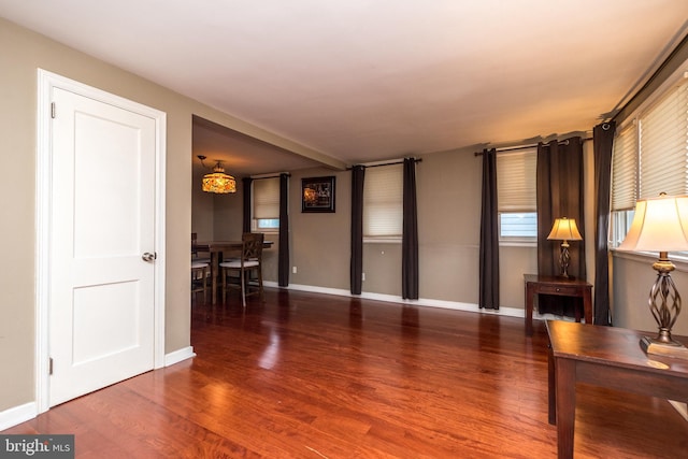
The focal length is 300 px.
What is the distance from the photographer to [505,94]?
2551 mm

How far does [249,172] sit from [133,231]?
385cm

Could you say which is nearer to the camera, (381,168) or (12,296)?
(12,296)

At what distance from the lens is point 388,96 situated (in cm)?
261

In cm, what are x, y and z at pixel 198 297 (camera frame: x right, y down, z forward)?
(-245, 114, 507)

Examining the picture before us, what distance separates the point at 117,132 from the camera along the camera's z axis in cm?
217

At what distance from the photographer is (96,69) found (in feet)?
6.77

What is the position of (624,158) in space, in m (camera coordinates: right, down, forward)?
(2.65, -0.67, 2.85)

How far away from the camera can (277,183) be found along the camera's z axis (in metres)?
5.98

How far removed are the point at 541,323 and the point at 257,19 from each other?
418cm

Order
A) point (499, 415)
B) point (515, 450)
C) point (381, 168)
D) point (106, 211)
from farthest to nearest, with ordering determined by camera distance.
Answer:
point (381, 168) → point (106, 211) → point (499, 415) → point (515, 450)

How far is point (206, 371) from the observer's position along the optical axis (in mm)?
2357

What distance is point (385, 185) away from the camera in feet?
16.2

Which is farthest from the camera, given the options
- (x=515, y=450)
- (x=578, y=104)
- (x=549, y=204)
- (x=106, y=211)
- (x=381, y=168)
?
(x=381, y=168)

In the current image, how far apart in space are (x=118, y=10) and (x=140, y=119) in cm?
85

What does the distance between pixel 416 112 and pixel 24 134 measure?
9.53 ft

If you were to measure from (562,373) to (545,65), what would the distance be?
6.59 ft

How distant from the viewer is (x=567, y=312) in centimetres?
355

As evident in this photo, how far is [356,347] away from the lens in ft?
9.46

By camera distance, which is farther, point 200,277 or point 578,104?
point 200,277

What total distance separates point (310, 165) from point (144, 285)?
3.34 m

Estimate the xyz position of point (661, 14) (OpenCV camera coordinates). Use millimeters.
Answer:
(1707, -1156, 1619)

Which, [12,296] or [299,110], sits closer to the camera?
[12,296]
